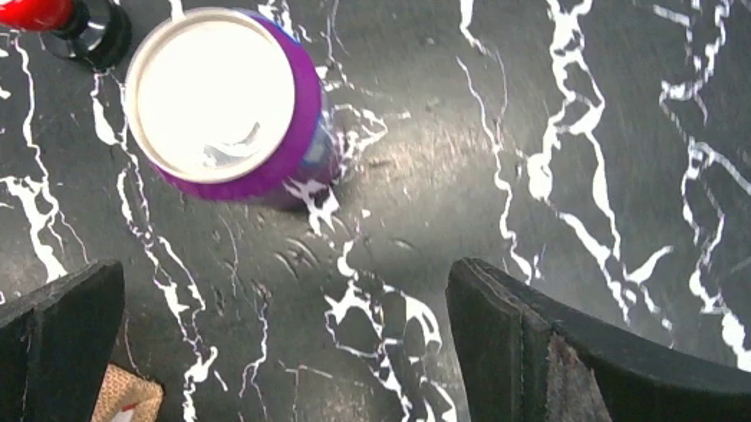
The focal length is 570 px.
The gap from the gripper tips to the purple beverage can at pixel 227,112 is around 0.055 m.
